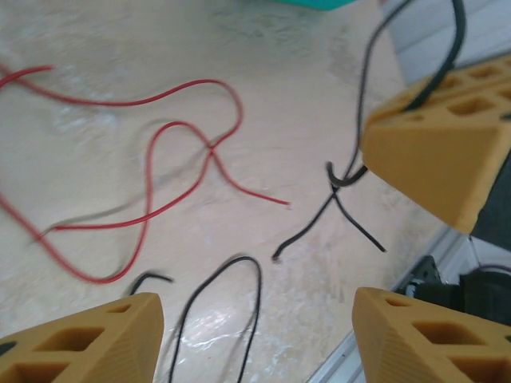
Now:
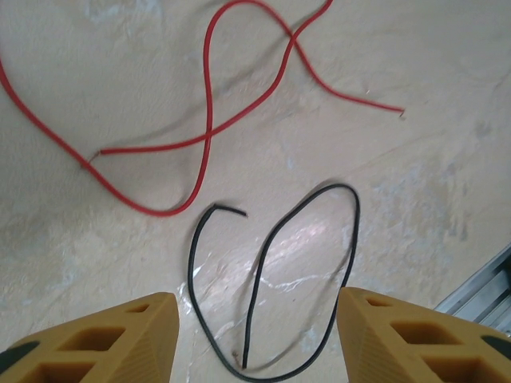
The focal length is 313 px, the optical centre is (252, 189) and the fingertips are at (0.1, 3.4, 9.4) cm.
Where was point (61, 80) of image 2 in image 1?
[28, 170]
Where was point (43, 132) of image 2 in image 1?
[5, 210]
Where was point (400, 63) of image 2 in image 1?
[286, 169]
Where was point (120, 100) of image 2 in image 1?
[75, 187]
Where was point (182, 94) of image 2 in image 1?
[125, 185]
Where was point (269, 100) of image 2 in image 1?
[194, 192]
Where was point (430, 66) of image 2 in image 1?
[307, 172]
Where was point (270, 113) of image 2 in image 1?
[193, 202]
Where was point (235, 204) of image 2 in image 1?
[163, 273]
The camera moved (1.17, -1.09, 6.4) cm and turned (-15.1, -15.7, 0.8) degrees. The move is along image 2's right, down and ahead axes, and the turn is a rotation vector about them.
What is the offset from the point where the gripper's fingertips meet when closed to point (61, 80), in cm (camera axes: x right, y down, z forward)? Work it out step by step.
In image 1: (28, 170)
Lens distortion: small
Corrected for the turn = (28, 170) rotated by (15.1, 15.7, -0.8) degrees = (131, 95)
Parallax in x = 131 − 61 = 70 px
Pixels from centre = 131 − 252 = -121 px
Depth = (focal length × move right − pixels from centre × move ahead) / parallax = (313 × 1.17 − (-121) × 6.4) / 70 = (366.21 − (-774.4)) / 70 = 1140.61 / 70 = 16.3 cm
Right of the camera ≈ -10.1 cm
Down from the camera ≈ -5.7 cm
From the fingertips = (right, down, depth) − fingertips = (-10.1, -5.7, 16.3) − (0.1, 3.4, 9.4) = (-10.2, -9.1, 6.9) cm
Would the fingertips close on that exact spot? no
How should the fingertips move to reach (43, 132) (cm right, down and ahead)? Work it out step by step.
In image 1: (5, 210)
Lens distortion: small
Corrected for the turn = (5, 210) rotated by (15.1, 15.7, -0.8) degrees = (119, 132)
Parallax in x = 119 − 43 = 76 px
Pixels from centre = 119 − 252 = -133 px
Depth = (focal length × move right − pixels from centre × move ahead) / parallax = (313 × 1.17 − (-133) × 6.4) / 76 = (366.21 − (-851.2)) / 76 = 1217.41 / 76 = 16.0 cm
Right of the camera ≈ -10.8 cm
Down from the camera ≈ -3.0 cm
From the fingertips = (right, down, depth) − fingertips = (-10.8, -3.0, 16.0) − (0.1, 3.4, 9.4) = (-10.9, -6.4, 6.6) cm
Would the fingertips close on that exact spot? no
